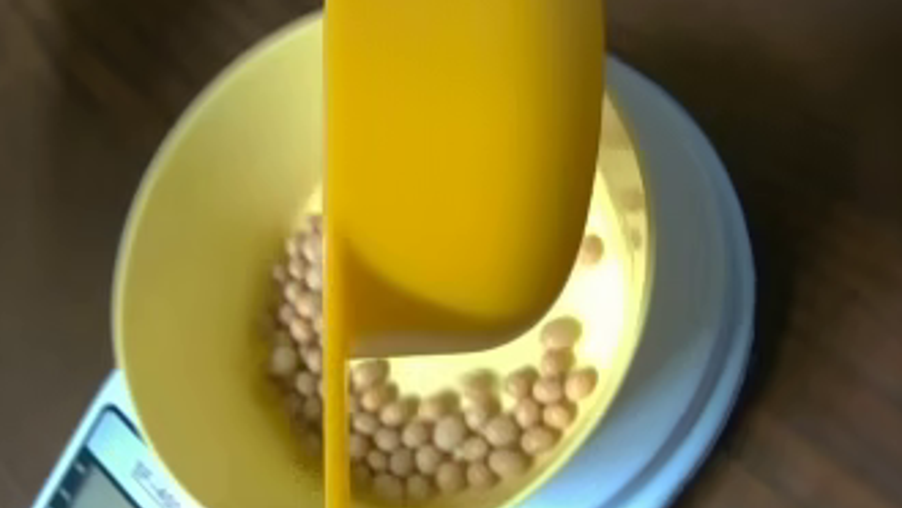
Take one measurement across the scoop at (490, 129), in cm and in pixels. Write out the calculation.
True size ≈ 3.1 cm
Opposite edges: (326, 129), (597, 129)
Size in pixels = 597 − 326 = 271 px
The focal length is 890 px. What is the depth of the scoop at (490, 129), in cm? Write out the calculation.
Distance = focal length × true size ÷ size in pixels = 890 × 3.1 ÷ 271 = 10.2 cm
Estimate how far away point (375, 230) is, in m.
0.10
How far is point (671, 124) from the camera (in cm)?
20.6
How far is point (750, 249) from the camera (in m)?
0.21
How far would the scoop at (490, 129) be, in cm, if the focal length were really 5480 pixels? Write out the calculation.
Distance = focal length × true size ÷ size in pixels = 5480 × 3.1 ÷ 271 = 62.7 cm
